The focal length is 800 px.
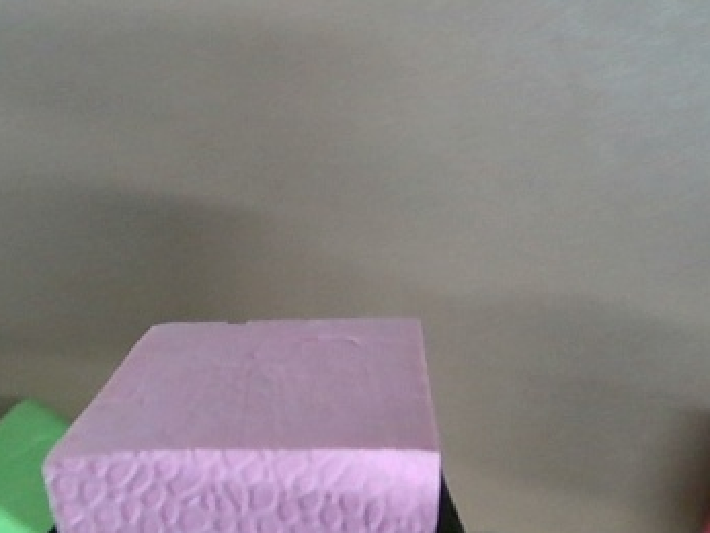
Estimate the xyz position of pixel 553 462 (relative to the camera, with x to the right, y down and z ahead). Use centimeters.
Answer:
(7.6, 7.4, 31.5)

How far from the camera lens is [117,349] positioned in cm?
31.2

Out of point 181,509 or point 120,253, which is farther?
point 120,253

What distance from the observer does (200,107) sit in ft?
0.93

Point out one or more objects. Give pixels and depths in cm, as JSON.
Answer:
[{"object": "pink cube", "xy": [251, 468], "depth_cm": 11.7}]

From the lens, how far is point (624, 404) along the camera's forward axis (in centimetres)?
30.7

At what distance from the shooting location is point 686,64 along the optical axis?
0.888 ft

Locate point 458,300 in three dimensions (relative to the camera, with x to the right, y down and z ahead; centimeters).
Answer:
(3.8, 1.2, 29.9)

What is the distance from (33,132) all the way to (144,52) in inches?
2.09

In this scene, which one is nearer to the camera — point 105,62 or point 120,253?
point 105,62

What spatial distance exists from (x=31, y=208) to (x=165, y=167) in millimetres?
56

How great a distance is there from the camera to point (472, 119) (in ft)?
0.92

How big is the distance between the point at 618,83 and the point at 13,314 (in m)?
0.24

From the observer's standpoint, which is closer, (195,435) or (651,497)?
(195,435)

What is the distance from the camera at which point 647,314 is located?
0.973ft

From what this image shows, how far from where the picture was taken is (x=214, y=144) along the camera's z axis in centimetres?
28.7

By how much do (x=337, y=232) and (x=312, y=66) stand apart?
6.1cm

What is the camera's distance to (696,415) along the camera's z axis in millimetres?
307
